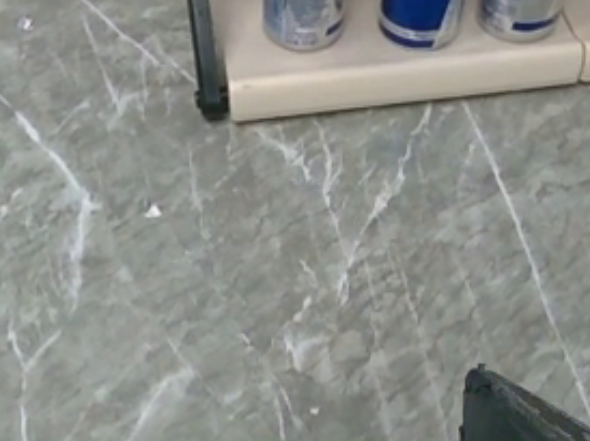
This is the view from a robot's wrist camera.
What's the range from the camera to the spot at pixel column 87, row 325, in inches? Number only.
18.1
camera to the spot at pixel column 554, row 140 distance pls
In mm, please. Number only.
544
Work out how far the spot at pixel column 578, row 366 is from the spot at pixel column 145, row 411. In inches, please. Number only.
9.0
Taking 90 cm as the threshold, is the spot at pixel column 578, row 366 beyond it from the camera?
No.
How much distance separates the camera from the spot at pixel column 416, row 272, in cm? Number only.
48.4
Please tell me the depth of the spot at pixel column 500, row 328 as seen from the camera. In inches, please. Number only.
18.2
